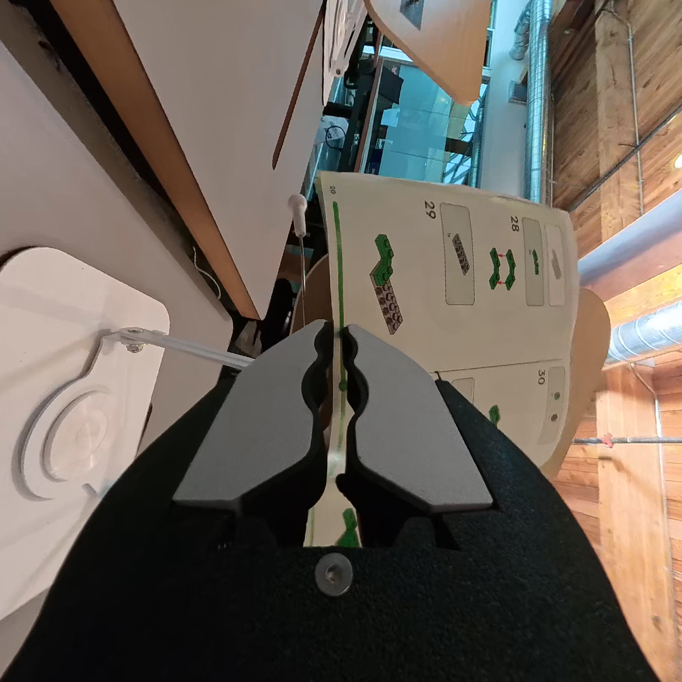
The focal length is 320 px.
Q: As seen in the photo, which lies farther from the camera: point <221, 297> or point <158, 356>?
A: point <221, 297>
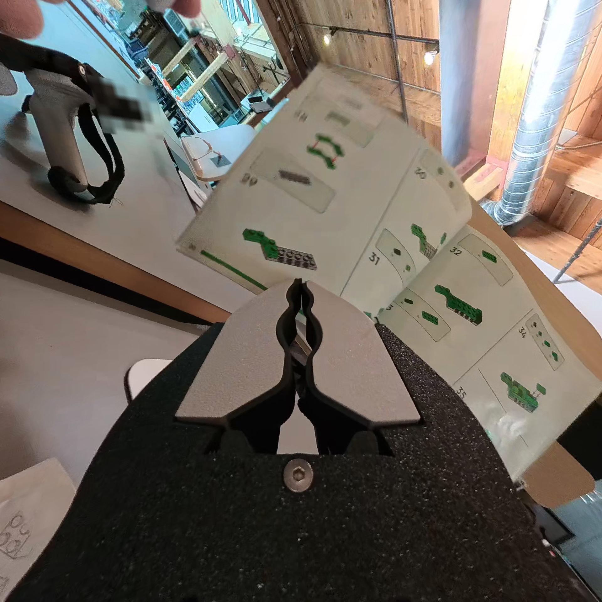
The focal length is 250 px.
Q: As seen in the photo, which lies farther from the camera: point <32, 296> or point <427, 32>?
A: point <427, 32>
